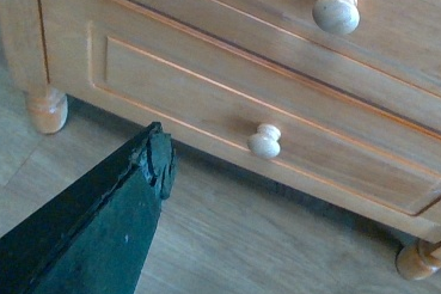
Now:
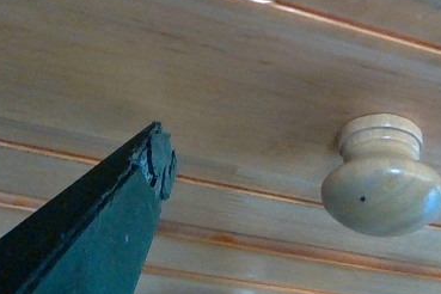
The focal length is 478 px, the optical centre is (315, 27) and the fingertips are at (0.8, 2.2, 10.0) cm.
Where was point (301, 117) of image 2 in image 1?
out of view
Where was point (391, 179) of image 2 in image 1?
[335, 1]
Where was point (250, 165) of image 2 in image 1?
[288, 12]
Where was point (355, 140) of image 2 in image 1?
out of view
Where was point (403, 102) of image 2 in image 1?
out of view
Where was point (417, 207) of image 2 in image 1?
[345, 14]
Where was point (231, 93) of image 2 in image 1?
out of view
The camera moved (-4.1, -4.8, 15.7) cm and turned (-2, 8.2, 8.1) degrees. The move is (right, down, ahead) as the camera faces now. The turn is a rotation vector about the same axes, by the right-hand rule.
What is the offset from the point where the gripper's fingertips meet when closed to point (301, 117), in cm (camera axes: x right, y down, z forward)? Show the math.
In image 1: out of view, so can't triangulate
Estimated depth ≈ 10.3 cm
Right of the camera = (x - centre x) * depth / focal length = (301 - 315) * 10.3 / 478 = -0.3 cm
Down from the camera = (y - centre y) * depth / focal length = (117 - 27) * 10.3 / 478 = 1.9 cm
From the fingertips = (right, down, depth) - fingertips = (-0.3, 1.9, 10.3) - (0.8, 2.2, 10.0) = (-1.1, -0.3, 0.3) cm
Is that point where the fingertips would close? yes
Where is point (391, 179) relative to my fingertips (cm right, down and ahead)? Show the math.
In image 1: (335, 1)
Lens distortion: small
Without the rotation = (335, 1) rotated by (2, -8.2, -8.1) degrees = (262, -14)
Shift in y = -14 - 179 = -193 px
Pixels from centre = -14 - 27 = -41 px
Depth = (focal length * move down - pixels from centre * move ahead) / shift = (478 * (-4.8) - (-41) * 15.7) / (-193) = (-2294.4 - (-643.7)) / (-193) = -1650.7 / (-193) = 8.6 cm
Right of the camera = (x - centre x) * depth / focal length = (391 - 315) * 8.6 / 478 = 1.4 cm
Down from the camera = (y - centre y) * depth / focal length = (179 - 27) * 8.6 / 478 = 2.7 cm
From the fingertips = (right, down, depth) - fingertips = (1.4, 2.7, 8.6) - (0.8, 2.2, 10.0) = (0.6, 0.5, -1.4) cm
Is that point where the fingertips would close? yes
